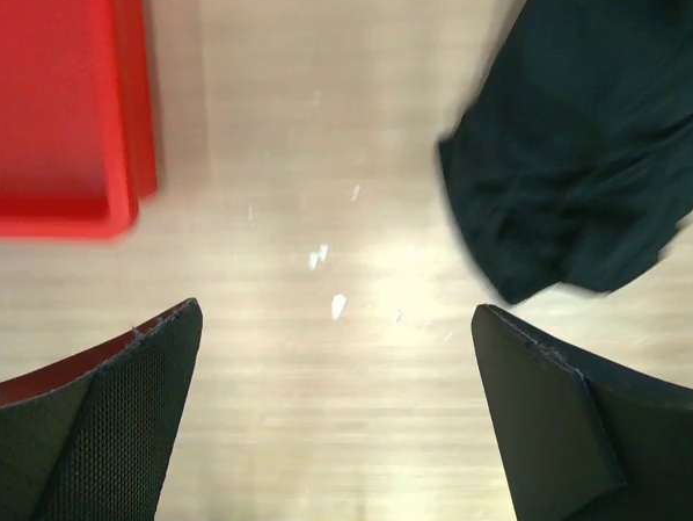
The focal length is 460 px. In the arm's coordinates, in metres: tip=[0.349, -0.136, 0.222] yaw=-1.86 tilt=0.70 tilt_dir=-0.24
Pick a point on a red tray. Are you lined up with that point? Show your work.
Red tray: pixel (49, 101)
Where the gripper would land, going straight down: (354, 229)
Gap right in the image ≈ -0.228 m
Gap up in the image ≈ 0.096 m
Image right, in the arm's axes = (cos(yaw), sin(yaw)) = (cos(-1.86), sin(-1.86)) = (-0.285, -0.958)
Image up, in the arm's axes = (-sin(yaw), cos(yaw)) = (0.958, -0.285)
Move = gap right × image right + gap up × image up = -0.228 × (-0.285, -0.958) + 0.096 × (0.958, -0.285) = (0.157, 0.191) m
Goal = tip + move = (0.349, -0.136) + (0.157, 0.191) = (0.506, 0.055) m
Distance to move = √(0.157² + 0.191²) = 0.247 m
Lined up (within 0.02 m)? 0.247 ≥ 0.02, so no
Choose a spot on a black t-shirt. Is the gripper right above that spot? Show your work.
Black t-shirt: pixel (582, 147)
Where the gripper would land, going straight down: (354, 229)
Gap right in the image ≈ 0.153 m
Gap up in the image ≈ 0.060 m
Image right, in the arm's axes = (cos(yaw), sin(yaw)) = (cos(-1.86), sin(-1.86)) = (-0.285, -0.958)
Image up, in the arm's axes = (-sin(yaw), cos(yaw)) = (0.958, -0.285)
Move = gap right × image right + gap up × image up = 0.153 × (-0.285, -0.958) + 0.060 × (0.958, -0.285) = (0.014, -0.164) m
Goal = tip + move = (0.349, -0.136) + (0.014, -0.164) = (0.363, -0.300) m
Distance to move = √(0.014² + (-0.164)²) = 0.165 m
Lined up (within 0.02 m)? 0.165 ≥ 0.02, so no
